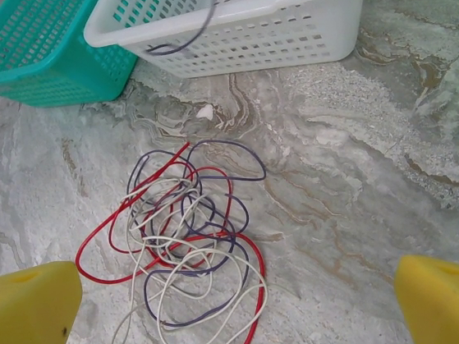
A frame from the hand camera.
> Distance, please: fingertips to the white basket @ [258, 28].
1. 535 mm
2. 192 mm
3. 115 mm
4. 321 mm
2
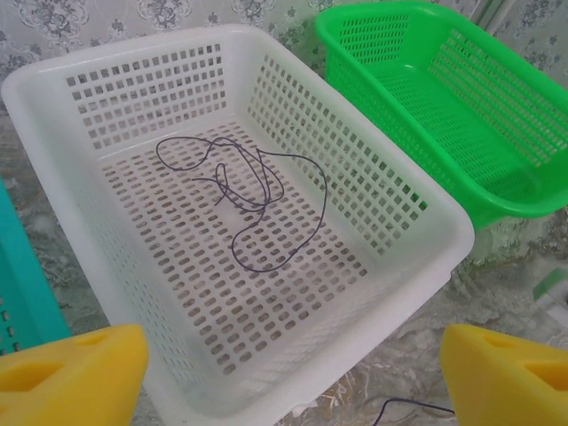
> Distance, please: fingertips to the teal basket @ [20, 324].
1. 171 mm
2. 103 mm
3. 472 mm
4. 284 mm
4
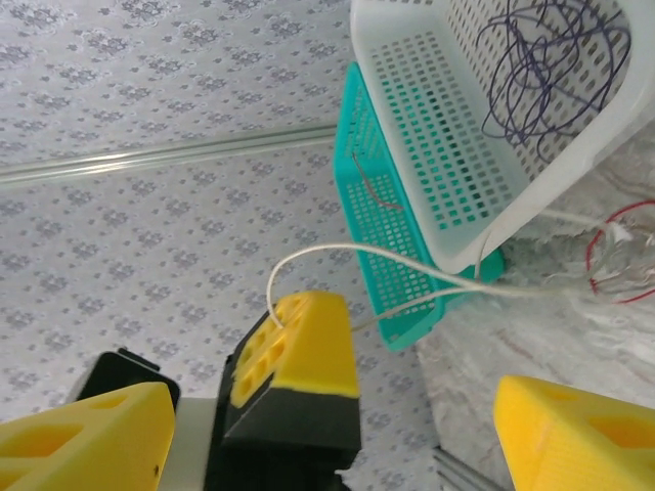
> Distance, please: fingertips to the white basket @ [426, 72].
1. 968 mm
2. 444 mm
2
